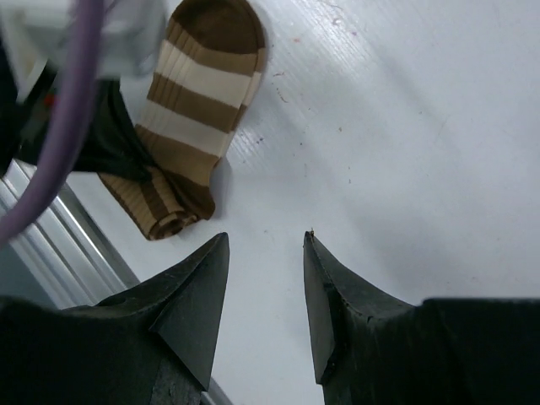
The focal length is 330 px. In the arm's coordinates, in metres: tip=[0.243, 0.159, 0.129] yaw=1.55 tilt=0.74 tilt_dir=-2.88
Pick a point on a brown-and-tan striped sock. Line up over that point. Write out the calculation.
Brown-and-tan striped sock: pixel (213, 56)
Spot straight below the gripper: (308, 199)
Error right in the image ≈ -0.077 m
Error up in the image ≈ 0.111 m
Image right, in the arm's axes = (cos(yaw), sin(yaw)) = (cos(1.55), sin(1.55)) = (0.021, 1.000)
Image up, in the arm's axes = (-sin(yaw), cos(yaw)) = (-1.000, 0.021)
Move = error right * image right + error up * image up = -0.077 * (0.021, 1.000) + 0.111 * (-1.000, 0.021) = (-0.113, -0.075) m
Goal = tip + move = (0.243, 0.159) + (-0.113, -0.075) = (0.130, 0.084) m
Length of the move = sqrt((-0.113)^2 + (-0.075)^2) = 0.136 m
Lined up to begin with (within 0.02 m)? 0.136 >= 0.02, so no
